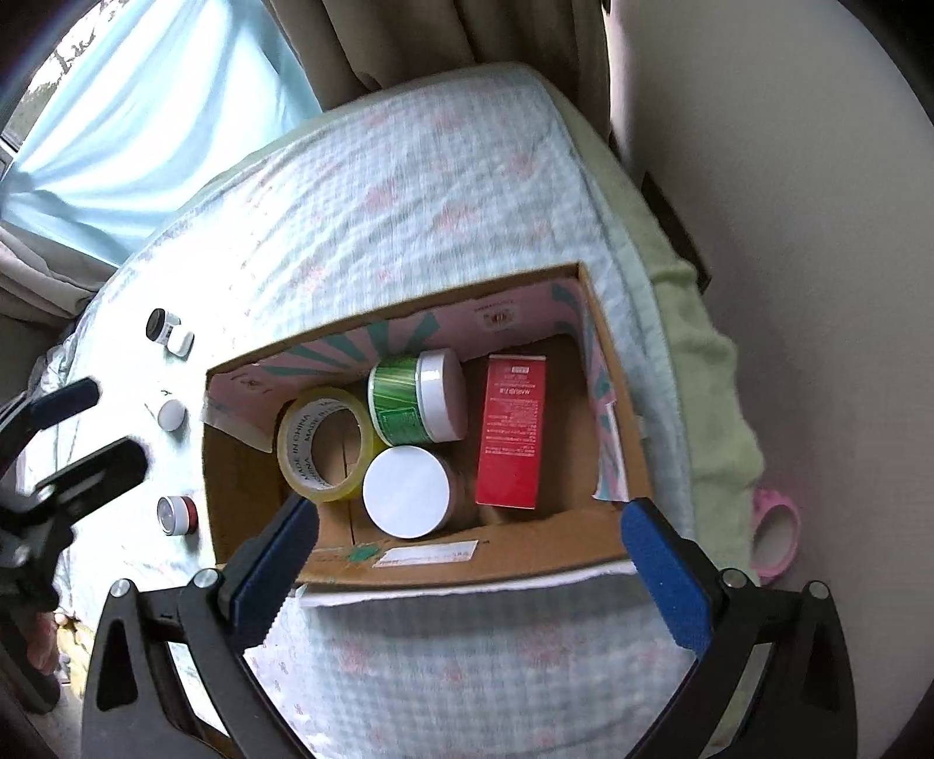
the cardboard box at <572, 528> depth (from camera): 209mm.
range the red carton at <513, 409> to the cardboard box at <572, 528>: 89mm.
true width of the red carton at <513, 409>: 41mm.
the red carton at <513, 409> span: 104mm.
